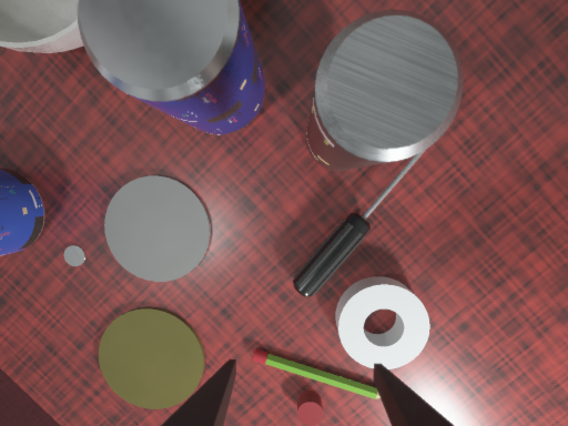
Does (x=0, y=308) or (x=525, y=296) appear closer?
(x=525, y=296)

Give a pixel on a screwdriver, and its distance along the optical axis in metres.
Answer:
[341,244], 0.224 metres

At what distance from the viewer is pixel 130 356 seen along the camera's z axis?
0.262 m

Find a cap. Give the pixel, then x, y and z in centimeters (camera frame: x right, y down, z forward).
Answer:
(310, 407), at (2.2, 16.7, 24.8)

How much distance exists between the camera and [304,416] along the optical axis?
250 mm

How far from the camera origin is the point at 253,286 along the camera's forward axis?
0.253 metres

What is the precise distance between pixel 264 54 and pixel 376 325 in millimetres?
243

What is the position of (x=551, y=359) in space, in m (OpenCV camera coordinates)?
(0.228, 0.125, 0.247)

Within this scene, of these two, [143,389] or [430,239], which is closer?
[430,239]

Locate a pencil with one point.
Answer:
(315, 374)

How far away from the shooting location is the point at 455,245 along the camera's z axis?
24.0cm

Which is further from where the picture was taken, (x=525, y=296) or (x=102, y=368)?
(x=102, y=368)

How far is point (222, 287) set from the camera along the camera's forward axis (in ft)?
0.834

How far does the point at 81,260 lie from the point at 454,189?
1.059 feet

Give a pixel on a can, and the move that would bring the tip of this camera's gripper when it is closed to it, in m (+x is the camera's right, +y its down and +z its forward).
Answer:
[383,91], offset (0.025, -0.118, -0.039)

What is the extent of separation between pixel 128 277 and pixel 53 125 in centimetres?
14.3

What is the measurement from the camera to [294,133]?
23.6 cm

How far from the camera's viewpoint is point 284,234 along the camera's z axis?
0.807 feet

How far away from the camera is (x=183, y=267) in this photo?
9.83 inches

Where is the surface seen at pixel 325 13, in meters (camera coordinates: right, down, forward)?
(0.032, -0.154, 0.224)

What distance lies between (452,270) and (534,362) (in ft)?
0.356

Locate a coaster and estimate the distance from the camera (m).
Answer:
(158, 229), 0.247 m
